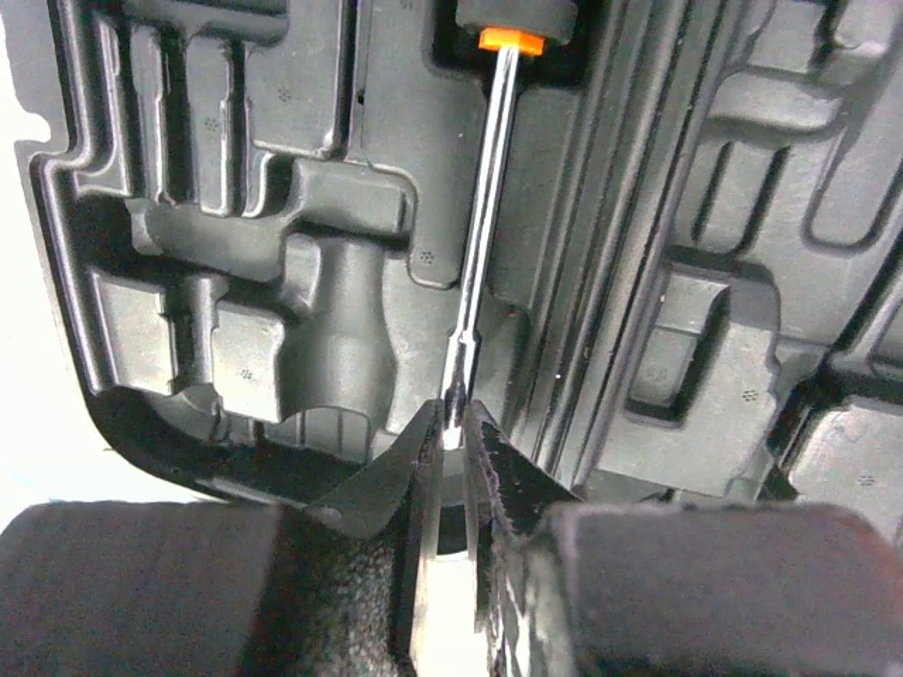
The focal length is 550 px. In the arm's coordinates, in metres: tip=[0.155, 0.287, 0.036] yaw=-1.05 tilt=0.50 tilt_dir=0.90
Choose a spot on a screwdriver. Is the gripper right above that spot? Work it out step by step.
Screwdriver: pixel (512, 43)
Going straight down, the gripper lands at: (458, 403)
Error right in the picture ≈ 0.013 m
Error up in the picture ≈ 0.088 m
Picture right, in the arm's axes = (cos(yaw), sin(yaw)) = (cos(-1.05), sin(-1.05)) = (0.498, -0.867)
Picture up, in the arm's axes = (-sin(yaw), cos(yaw)) = (0.867, 0.498)
Move = error right × picture right + error up × picture up = 0.013 × (0.498, -0.867) + 0.088 × (0.867, 0.498) = (0.083, 0.033) m
Goal = tip + move = (0.155, 0.287) + (0.083, 0.033) = (0.238, 0.320) m
Length of the move = √(0.083² + 0.033²) = 0.089 m
Lined up (within 0.02 m)? 0.089 ≥ 0.02, so no
